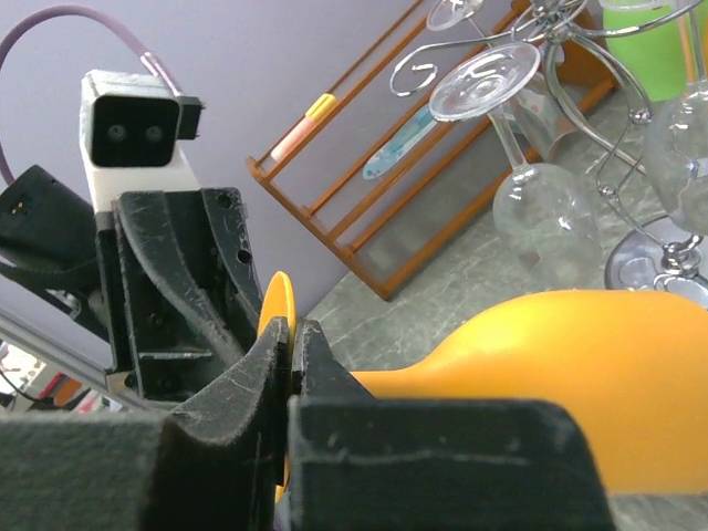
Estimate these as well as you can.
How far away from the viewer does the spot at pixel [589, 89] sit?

76.3 cm.

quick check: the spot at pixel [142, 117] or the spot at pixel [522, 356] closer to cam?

The spot at pixel [522, 356] sits closer.

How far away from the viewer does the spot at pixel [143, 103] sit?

Looks like 21.8 cm.

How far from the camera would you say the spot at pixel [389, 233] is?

Somewhere near 89.3 cm.

